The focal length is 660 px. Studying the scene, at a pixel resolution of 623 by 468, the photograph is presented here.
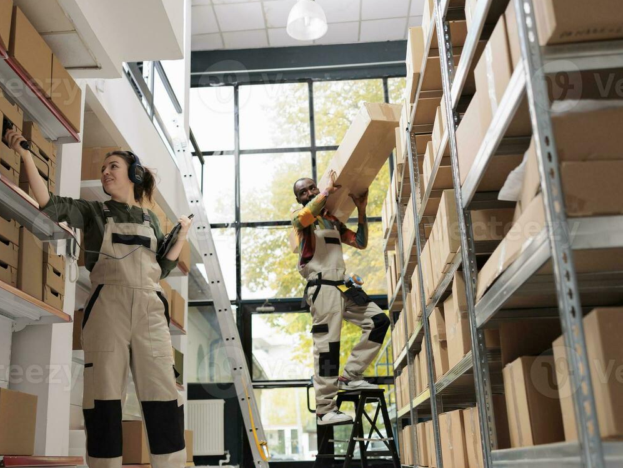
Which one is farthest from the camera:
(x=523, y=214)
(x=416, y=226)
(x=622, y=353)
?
(x=416, y=226)

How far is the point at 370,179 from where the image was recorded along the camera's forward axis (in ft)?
14.4

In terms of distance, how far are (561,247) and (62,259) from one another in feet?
8.06

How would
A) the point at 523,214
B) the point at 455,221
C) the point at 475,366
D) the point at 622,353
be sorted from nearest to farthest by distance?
1. the point at 622,353
2. the point at 523,214
3. the point at 475,366
4. the point at 455,221

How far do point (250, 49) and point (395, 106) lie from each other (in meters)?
4.71

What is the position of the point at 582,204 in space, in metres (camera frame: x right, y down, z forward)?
(0.54, -0.06, 1.37)

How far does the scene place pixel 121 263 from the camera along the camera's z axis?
2538 millimetres

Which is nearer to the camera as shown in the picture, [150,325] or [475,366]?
[475,366]

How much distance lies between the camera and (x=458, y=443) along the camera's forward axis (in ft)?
8.56

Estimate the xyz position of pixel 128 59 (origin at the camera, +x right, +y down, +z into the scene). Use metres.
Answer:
(-1.11, -1.06, 3.97)

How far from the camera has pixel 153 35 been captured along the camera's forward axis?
3.71 metres

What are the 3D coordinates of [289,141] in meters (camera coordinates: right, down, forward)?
(-0.28, -1.15, 8.19)

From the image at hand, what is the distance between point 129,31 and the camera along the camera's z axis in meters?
3.67

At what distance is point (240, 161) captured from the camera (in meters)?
8.11

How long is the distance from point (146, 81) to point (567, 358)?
5.21 meters

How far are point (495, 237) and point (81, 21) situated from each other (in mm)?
2138

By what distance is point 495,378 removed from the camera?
299 cm

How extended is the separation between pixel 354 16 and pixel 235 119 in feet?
6.19

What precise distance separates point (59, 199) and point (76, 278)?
38.2 inches

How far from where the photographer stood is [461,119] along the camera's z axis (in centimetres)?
244

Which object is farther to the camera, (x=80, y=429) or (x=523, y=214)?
(x=80, y=429)

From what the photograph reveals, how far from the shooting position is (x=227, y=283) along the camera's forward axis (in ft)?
24.6

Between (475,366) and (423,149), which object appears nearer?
(475,366)
